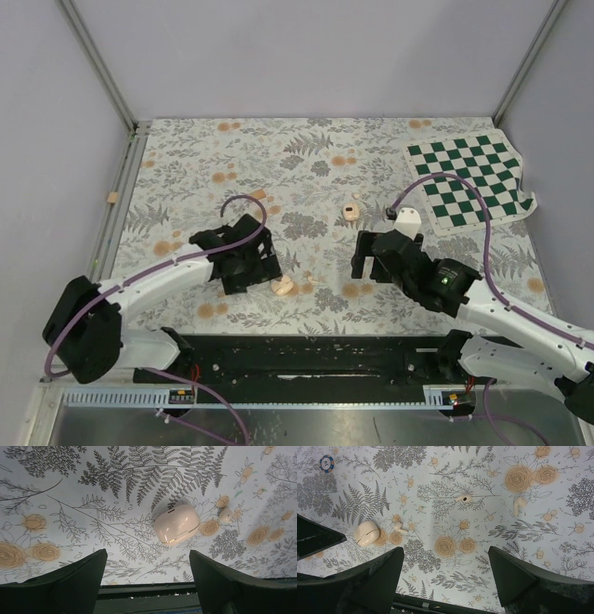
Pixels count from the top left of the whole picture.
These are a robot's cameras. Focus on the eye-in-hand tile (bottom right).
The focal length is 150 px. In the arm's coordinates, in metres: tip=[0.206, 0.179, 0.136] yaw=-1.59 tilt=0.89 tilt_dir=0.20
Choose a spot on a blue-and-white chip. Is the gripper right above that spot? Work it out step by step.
Blue-and-white chip: at (326, 462)
Where the gripper would land: (465, 540)
Gap right in the image: about -0.322 m
Gap up in the image: about 0.178 m
Image right, in the arm's axes = (cos(yaw), sin(yaw)) = (cos(-1.59), sin(-1.59)) = (-0.019, -1.000)
Image up, in the arm's axes = (-sin(yaw), cos(yaw)) = (1.000, -0.019)
Move = gap right * image right + gap up * image up = -0.322 * (-0.019, -1.000) + 0.178 * (1.000, -0.019) = (0.184, 0.319) m
Goal = tip + move = (0.206, 0.179) + (0.184, 0.319) = (0.390, 0.498) m
Length of the move = sqrt(0.184^2 + 0.319^2) = 0.368 m
Lined up (within 0.02 m)? 0.368 >= 0.02, so no
